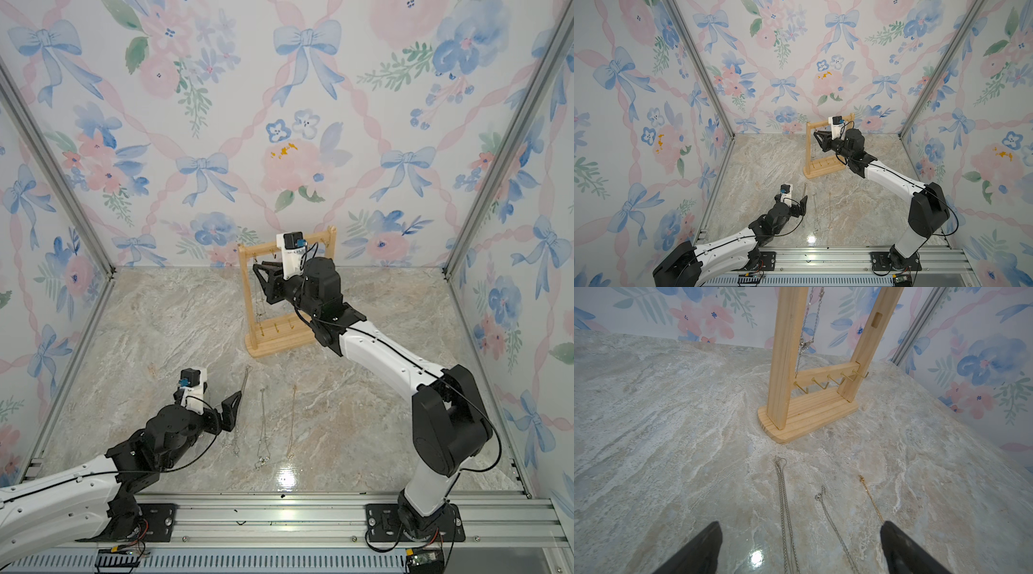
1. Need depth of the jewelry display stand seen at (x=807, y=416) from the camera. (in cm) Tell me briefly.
Looks like 33.8 cm.
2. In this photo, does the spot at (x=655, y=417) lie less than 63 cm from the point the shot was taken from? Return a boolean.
True
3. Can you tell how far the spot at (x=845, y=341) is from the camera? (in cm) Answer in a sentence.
The camera is 63.6 cm from the spot at (x=845, y=341).
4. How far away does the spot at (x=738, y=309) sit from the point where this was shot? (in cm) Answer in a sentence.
It's roughly 45.6 cm from the lens.
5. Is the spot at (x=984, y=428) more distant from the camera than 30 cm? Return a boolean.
True
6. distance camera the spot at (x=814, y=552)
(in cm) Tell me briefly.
19.3 cm, roughly.
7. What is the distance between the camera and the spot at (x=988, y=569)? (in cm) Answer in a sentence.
Its depth is about 23.2 cm.
